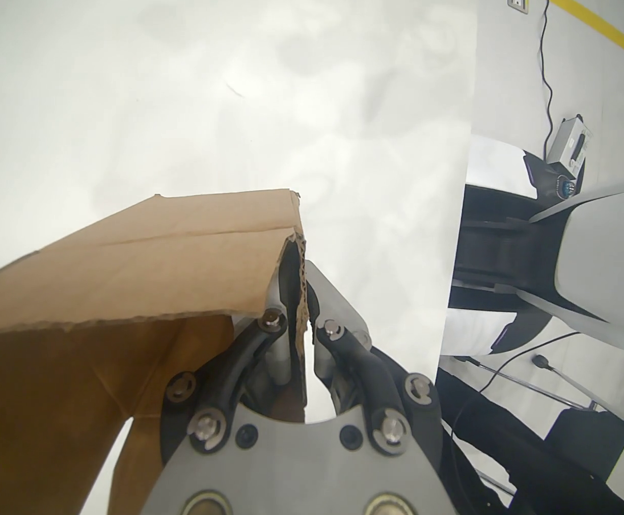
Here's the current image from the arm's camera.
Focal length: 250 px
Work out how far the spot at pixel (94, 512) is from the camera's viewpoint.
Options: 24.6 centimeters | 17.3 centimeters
24.6 centimeters
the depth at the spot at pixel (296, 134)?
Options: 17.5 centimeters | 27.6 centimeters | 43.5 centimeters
27.6 centimeters
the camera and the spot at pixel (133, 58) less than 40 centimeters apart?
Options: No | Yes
Yes
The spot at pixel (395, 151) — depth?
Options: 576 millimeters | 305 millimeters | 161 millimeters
305 millimeters
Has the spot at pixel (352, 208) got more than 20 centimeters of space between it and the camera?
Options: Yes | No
Yes
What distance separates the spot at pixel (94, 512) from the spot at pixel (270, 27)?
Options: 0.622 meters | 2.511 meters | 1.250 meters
0.622 meters
